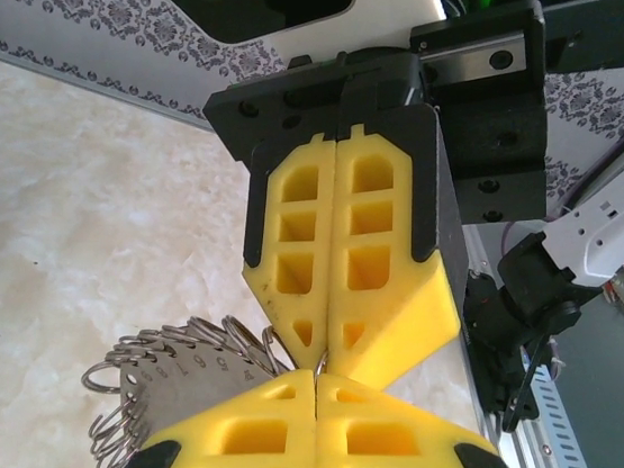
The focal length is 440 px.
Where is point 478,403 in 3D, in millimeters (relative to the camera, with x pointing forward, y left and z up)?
(464, -176, -179)

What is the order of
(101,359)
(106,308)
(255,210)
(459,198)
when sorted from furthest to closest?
(106,308) → (101,359) → (459,198) → (255,210)

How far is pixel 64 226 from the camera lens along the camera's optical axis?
42.0 cm

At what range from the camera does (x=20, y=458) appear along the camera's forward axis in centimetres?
29.0

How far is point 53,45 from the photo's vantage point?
0.62 m

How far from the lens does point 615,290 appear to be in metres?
0.71

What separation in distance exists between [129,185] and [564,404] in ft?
1.83

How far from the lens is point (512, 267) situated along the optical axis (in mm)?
464

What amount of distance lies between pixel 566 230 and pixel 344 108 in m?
0.39

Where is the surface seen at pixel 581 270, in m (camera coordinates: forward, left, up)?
(0.406, -0.250, -0.034)

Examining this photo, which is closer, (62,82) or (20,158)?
(20,158)

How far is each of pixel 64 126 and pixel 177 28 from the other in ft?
0.68

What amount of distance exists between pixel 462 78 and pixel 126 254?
1.241ft

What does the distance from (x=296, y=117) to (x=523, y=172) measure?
7.2 centimetres

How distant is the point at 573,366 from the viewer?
561 millimetres

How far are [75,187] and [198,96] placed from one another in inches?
10.85

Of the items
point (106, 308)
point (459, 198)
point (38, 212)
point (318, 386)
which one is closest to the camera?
point (318, 386)

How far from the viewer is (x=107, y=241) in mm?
428

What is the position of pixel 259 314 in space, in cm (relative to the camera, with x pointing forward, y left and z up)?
(43.7, 5.2, -7.9)

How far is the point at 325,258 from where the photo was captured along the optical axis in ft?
0.35

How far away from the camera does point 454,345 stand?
50.7 cm

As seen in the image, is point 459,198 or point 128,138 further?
point 128,138

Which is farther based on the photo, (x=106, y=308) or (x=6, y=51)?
(x=6, y=51)
